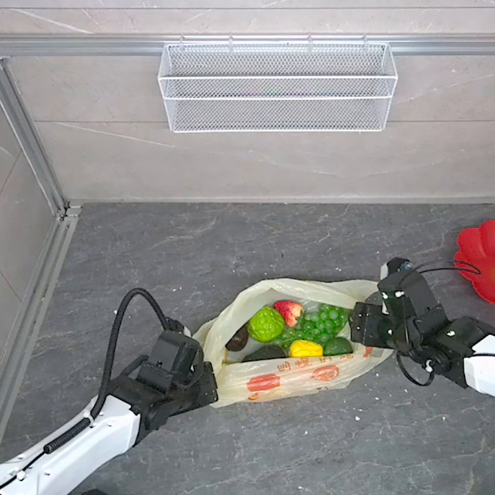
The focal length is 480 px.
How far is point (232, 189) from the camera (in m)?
1.244
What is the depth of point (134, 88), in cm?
102.5
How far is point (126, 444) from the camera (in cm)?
58.8
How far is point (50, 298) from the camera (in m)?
1.063
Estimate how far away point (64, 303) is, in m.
1.047
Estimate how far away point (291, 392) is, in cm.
89.1
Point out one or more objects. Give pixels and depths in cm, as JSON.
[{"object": "white wire mesh basket", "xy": [219, 94], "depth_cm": 90.1}]
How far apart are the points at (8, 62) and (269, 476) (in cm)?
93.4
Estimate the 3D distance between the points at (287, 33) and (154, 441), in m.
0.794
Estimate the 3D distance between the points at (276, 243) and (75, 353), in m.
0.496
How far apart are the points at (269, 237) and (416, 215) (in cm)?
37.6
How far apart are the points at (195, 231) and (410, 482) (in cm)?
69.9
